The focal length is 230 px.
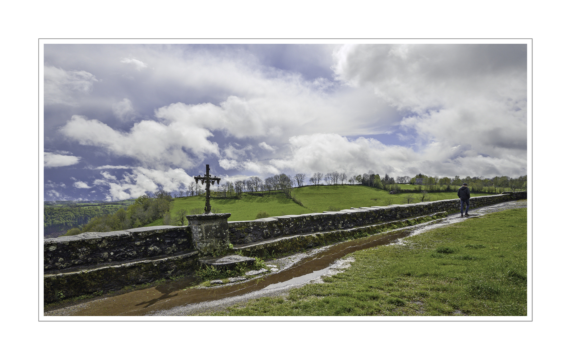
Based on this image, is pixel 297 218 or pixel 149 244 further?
pixel 297 218

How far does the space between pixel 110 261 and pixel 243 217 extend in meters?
27.9

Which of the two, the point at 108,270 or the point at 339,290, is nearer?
the point at 339,290

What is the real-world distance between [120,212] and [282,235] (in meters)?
33.7

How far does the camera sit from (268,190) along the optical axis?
37.5m

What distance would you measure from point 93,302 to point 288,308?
11.9 ft

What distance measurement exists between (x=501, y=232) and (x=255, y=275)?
7.93m

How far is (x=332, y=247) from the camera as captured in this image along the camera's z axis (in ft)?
26.0

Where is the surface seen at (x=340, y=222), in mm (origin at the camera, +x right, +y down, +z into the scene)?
(2232, 1714, 9461)

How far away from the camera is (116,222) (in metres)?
30.3

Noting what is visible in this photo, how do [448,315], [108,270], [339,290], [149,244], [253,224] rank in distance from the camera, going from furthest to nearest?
[253,224], [149,244], [108,270], [339,290], [448,315]

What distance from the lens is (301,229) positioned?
845cm

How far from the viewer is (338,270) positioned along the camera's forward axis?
17.9ft

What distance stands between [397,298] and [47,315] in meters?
5.78

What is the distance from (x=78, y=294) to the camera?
4.39m

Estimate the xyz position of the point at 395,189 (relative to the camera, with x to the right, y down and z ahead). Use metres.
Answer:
(17.39, 1.45, 37.19)

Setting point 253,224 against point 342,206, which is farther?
point 342,206

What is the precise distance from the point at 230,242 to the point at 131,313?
314 centimetres

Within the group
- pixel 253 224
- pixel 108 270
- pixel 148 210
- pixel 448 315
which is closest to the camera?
pixel 448 315

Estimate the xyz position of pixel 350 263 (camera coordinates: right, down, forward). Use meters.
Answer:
(1.65, 2.13, 5.98)

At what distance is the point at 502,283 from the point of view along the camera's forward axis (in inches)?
146

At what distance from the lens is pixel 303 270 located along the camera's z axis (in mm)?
5684

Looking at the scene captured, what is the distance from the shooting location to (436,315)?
3.19 metres
